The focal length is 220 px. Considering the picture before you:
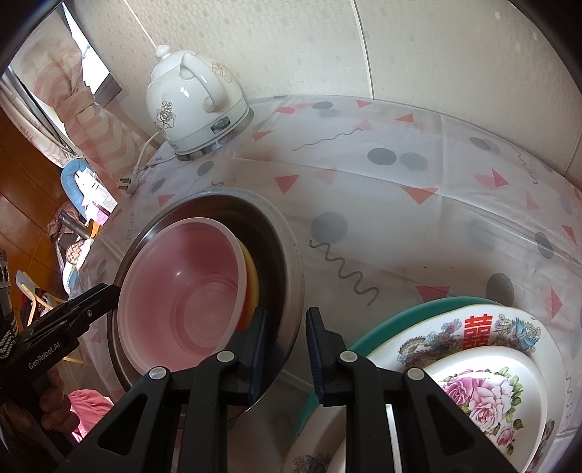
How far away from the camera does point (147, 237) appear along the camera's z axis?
17.6 centimetres

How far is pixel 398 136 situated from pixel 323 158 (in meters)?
0.10

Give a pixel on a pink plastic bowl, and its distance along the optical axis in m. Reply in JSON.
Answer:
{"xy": [182, 291], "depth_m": 0.174}

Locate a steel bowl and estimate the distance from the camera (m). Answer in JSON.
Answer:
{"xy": [291, 269], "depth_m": 0.116}

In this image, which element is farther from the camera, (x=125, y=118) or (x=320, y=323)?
(x=125, y=118)

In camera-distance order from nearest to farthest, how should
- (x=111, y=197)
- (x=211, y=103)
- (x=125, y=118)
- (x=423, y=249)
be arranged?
(x=423, y=249) → (x=211, y=103) → (x=125, y=118) → (x=111, y=197)

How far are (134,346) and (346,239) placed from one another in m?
0.18

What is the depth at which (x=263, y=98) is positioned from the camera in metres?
0.34

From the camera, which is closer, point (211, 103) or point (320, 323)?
point (320, 323)

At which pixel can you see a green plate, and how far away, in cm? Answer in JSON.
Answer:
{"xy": [397, 320], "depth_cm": 12.3}

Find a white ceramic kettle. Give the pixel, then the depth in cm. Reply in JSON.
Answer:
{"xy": [193, 106], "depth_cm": 23.7}

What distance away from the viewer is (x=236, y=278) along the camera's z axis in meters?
0.16

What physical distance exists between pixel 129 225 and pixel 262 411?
32.5 centimetres

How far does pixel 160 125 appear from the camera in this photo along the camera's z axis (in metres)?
0.26

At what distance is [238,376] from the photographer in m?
0.07

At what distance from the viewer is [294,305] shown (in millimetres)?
107

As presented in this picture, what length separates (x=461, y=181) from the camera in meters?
0.16

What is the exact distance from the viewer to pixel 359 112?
0.817 feet

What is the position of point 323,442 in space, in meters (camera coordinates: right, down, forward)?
(0.019, 0.097, 0.085)

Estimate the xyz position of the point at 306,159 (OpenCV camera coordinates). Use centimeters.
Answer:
(2.2, -10.3, 22.8)

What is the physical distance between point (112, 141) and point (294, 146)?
47.6 cm
